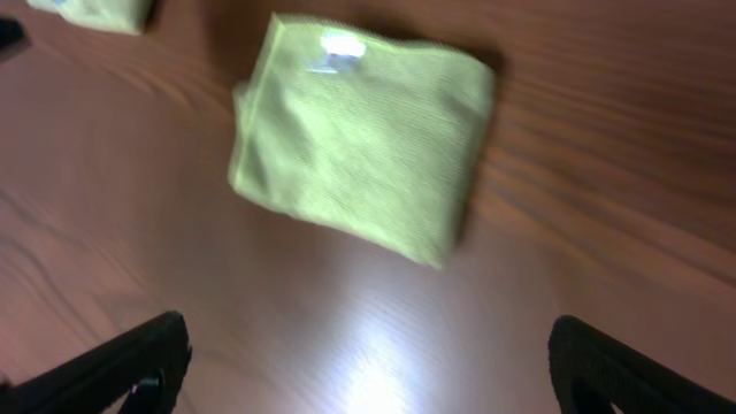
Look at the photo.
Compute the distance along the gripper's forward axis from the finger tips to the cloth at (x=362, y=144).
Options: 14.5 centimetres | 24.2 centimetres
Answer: 14.5 centimetres
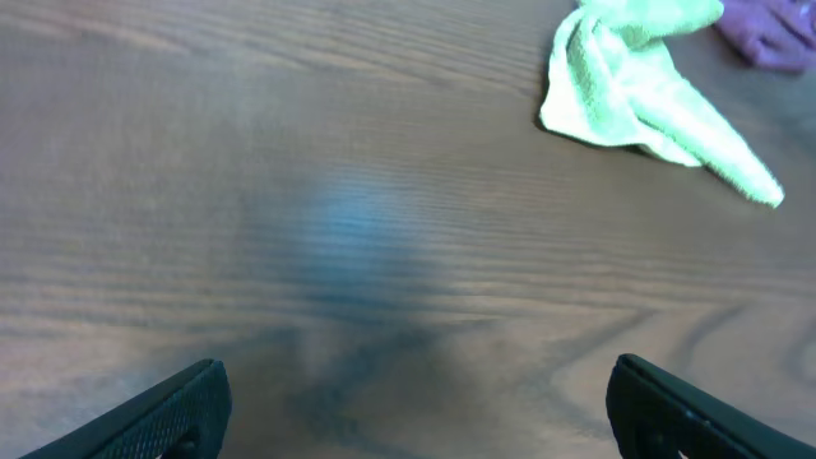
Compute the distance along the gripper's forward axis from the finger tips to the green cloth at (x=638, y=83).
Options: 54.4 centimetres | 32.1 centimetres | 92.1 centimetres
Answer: 32.1 centimetres
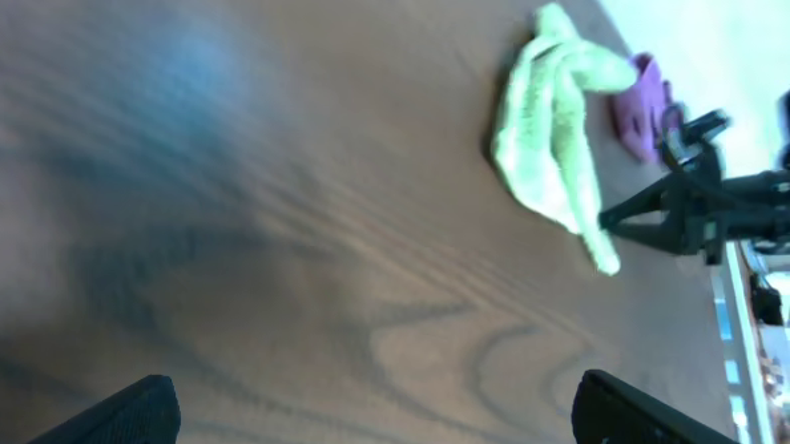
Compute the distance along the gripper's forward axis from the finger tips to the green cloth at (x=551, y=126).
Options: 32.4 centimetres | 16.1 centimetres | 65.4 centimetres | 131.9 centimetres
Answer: 32.4 centimetres
